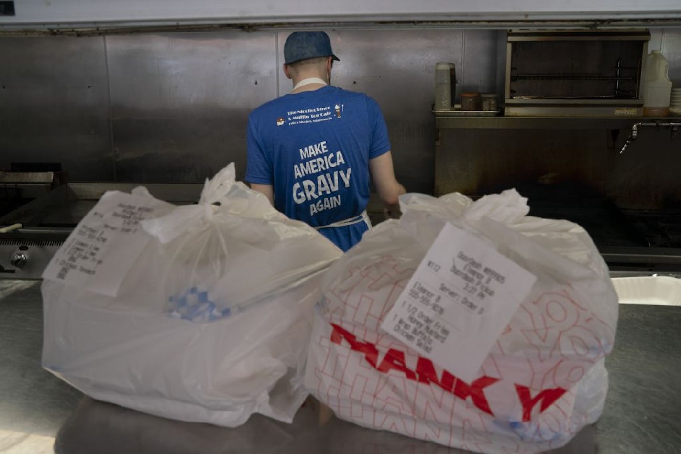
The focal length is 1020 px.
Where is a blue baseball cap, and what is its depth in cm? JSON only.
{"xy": [307, 46], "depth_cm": 388.0}
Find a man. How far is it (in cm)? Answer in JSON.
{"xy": [319, 145], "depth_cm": 392.1}
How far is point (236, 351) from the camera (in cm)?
252.0
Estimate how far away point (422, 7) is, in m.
2.989
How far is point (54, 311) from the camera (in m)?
2.622
